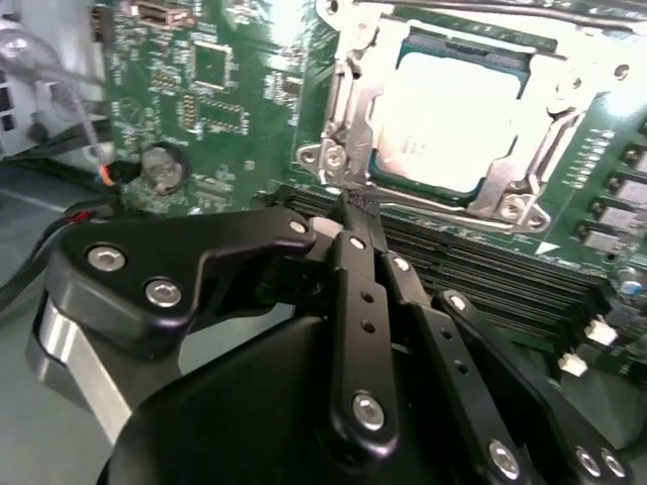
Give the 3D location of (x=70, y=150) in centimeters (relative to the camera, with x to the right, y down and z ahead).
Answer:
(-13.9, -4.9, 21.9)

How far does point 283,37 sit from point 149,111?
2.84 inches

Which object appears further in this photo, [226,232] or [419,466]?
[226,232]

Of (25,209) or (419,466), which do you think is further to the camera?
(25,209)

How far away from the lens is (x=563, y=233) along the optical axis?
15.4cm

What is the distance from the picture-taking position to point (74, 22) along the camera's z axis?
0.585ft

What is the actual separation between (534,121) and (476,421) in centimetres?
10.3

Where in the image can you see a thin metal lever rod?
(505, 8)

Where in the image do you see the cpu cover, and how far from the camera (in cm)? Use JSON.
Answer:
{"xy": [348, 115], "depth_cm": 14.7}

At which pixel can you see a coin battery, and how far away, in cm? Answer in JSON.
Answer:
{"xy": [162, 166], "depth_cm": 18.3}

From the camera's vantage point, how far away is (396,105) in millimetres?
139

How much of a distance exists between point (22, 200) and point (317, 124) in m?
0.173

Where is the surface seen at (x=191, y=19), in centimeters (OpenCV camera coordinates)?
(-4.9, -8.3, 15.0)

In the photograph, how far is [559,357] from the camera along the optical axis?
0.169 meters

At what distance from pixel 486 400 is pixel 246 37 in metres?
0.142

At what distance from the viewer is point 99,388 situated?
0.067 metres

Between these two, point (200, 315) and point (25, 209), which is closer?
point (200, 315)

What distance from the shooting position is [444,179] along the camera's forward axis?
14.8 cm

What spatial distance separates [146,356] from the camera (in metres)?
0.071

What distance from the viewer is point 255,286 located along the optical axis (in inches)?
4.37
